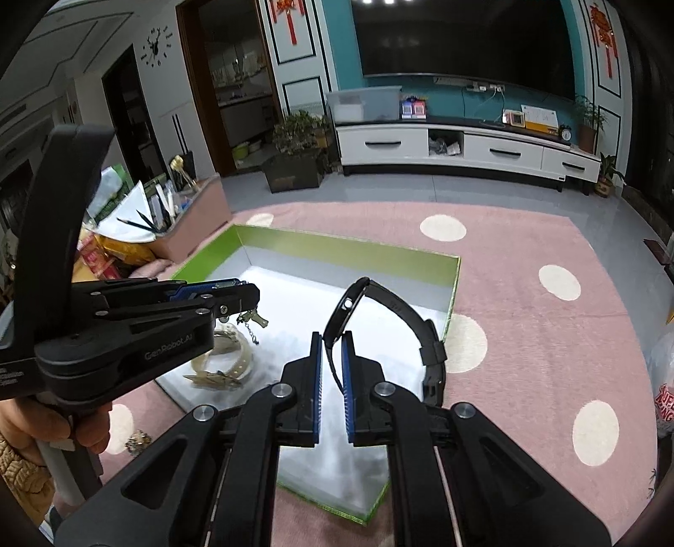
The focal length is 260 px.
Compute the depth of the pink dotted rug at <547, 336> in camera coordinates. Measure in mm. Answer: 196
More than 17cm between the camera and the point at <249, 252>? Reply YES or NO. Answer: YES
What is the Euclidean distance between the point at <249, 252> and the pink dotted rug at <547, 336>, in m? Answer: 0.384
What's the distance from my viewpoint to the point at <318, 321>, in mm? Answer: 271
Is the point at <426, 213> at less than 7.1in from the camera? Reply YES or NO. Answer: NO
